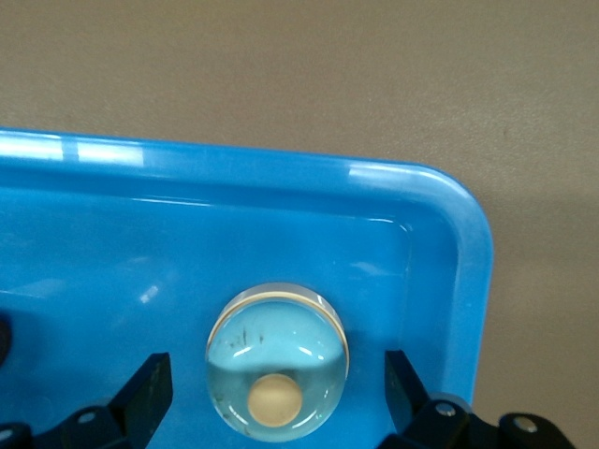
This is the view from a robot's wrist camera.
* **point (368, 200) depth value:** 14 centimetres
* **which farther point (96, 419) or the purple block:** no purple block in view
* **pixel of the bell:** (278, 361)
